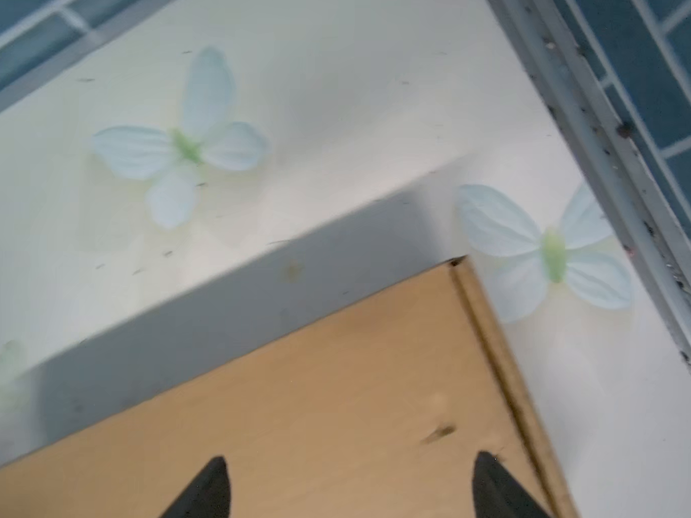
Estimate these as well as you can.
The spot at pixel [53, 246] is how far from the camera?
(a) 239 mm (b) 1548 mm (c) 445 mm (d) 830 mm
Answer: a
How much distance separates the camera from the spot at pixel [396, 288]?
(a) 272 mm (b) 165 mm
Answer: b
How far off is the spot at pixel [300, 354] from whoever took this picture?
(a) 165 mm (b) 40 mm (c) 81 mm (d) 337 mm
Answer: a
